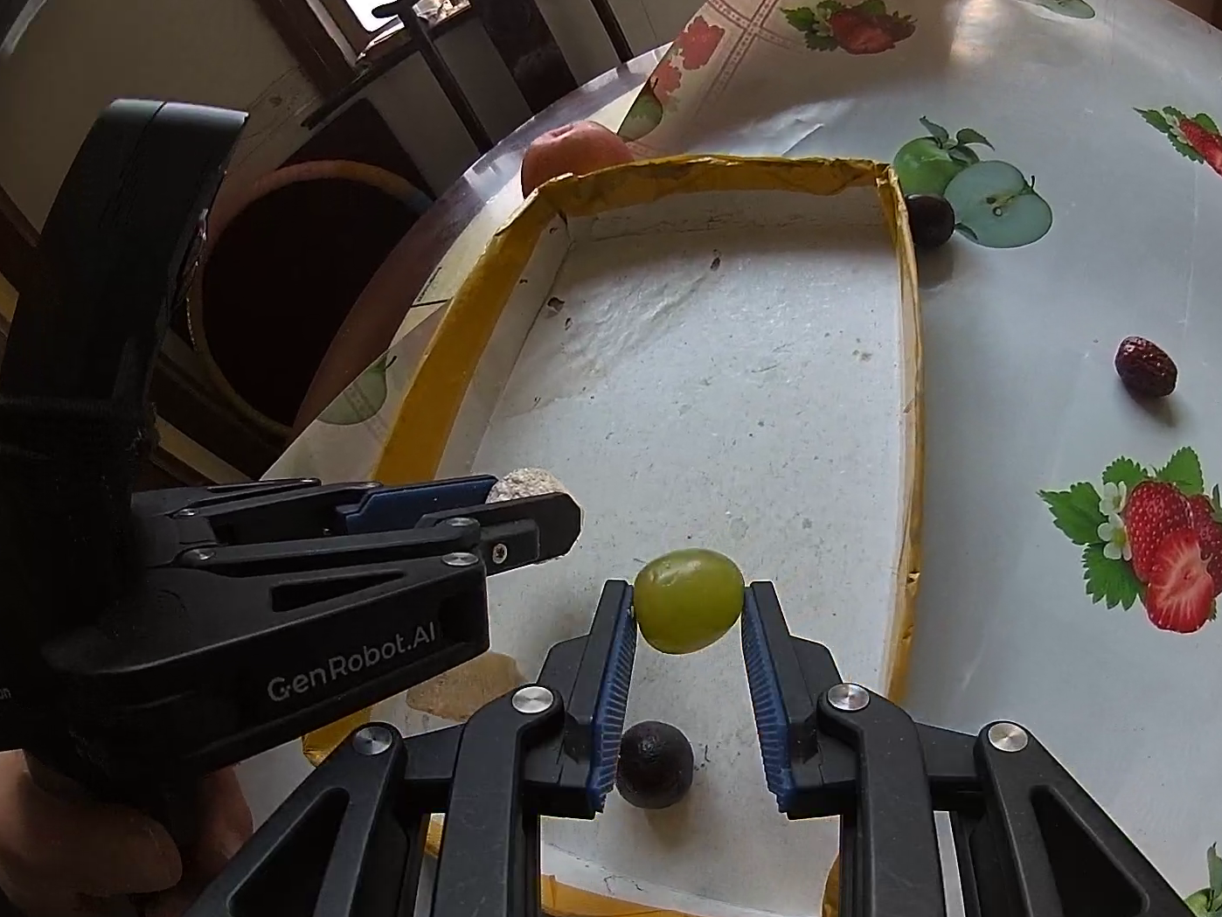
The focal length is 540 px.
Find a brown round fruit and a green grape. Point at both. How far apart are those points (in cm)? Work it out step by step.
Brown round fruit: at (1143, 367), depth ≈ 15.0 cm
Green grape: at (687, 596), depth ≈ 11.5 cm
Gap across the image ≈ 19.0 cm
Depth gap = 15.0 − 11.5 = 3.5 cm
Straight-line distance = √(gap across the image² + depth gap²) = √(19.0² + 3.5²) = 19.3 cm
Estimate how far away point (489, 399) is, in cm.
24.3
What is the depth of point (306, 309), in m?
1.091
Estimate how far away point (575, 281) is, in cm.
27.1
